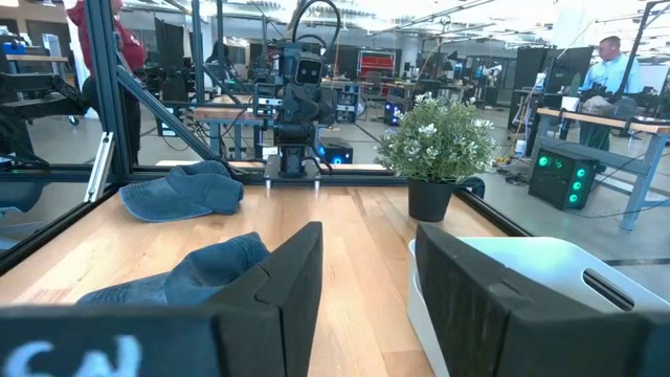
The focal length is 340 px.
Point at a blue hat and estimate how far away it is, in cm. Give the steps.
Position in the image: (199, 192)
Edge pixels: (122, 198), (240, 185)
Span in the image = sqrt((240 - 122)**2 + (198 - 185)**2) = 119 px
Real span ~ 19.3 cm
Distance = focal length * real span / span in the image = 340 * 19.3 / 119 = 55.1 cm
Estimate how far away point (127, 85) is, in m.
0.678
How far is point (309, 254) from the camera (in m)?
0.081
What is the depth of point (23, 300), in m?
0.367
